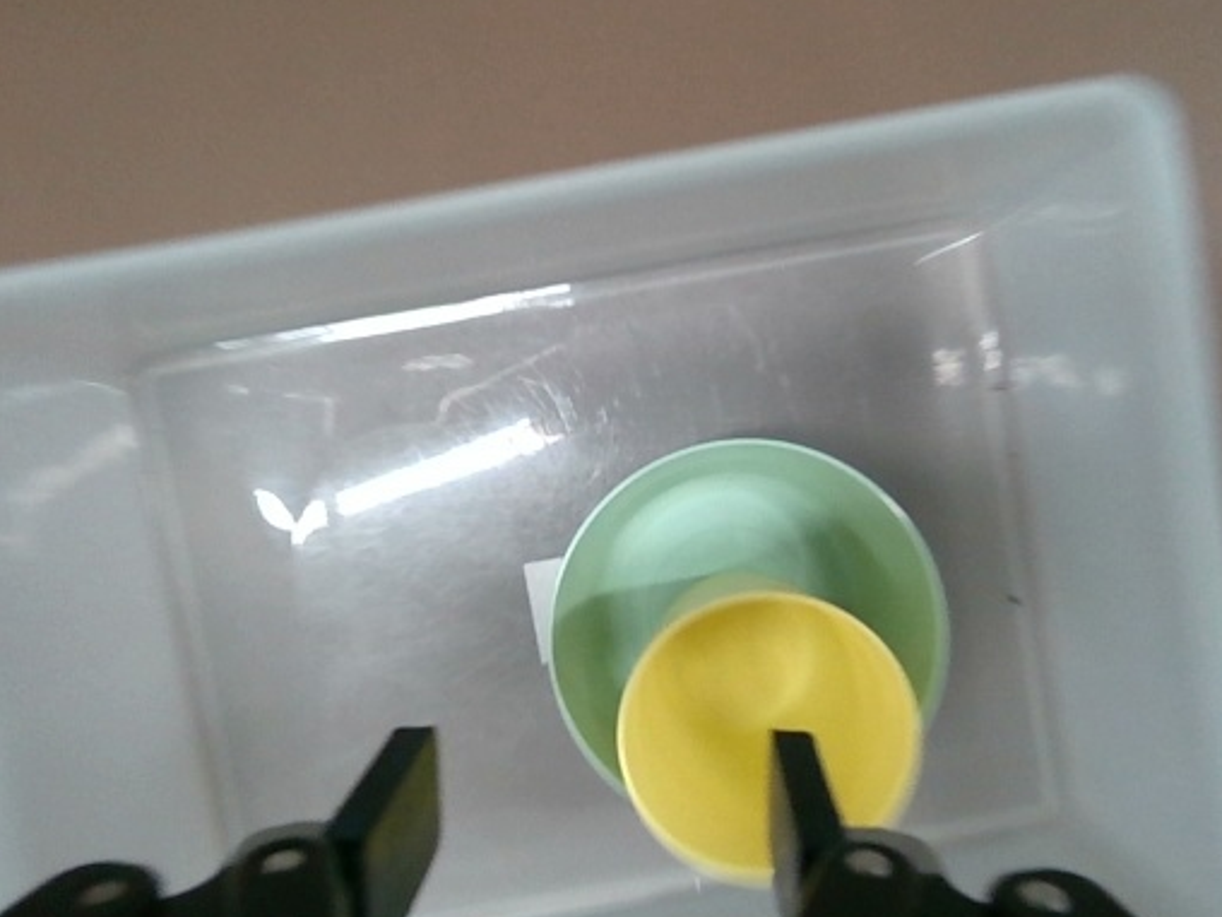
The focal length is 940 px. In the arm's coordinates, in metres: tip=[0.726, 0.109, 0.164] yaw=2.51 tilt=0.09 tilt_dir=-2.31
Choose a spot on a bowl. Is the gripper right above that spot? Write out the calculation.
Bowl: at (725, 513)
Going straight down, the gripper lands at: (617, 703)
Error right in the picture ≈ 0.035 m
Error up in the picture ≈ 0.043 m
Picture right, in the arm's axes = (cos(yaw), sin(yaw)) = (cos(2.51), sin(2.51)) = (-0.807, 0.590)
Picture up, in the arm's axes = (-sin(yaw), cos(yaw)) = (-0.590, -0.807)
Move = error right × picture right + error up × picture up = 0.035 × (-0.807, 0.590) + 0.043 × (-0.590, -0.807) = (-0.054, -0.014) m
Goal = tip + move = (0.726, 0.109) + (-0.054, -0.014) = (0.672, 0.095) m
Distance to move = √((-0.054)² + (-0.014)²) = 0.056 m
Lined up (within 0.02 m)? 0.056 ≥ 0.02, so no
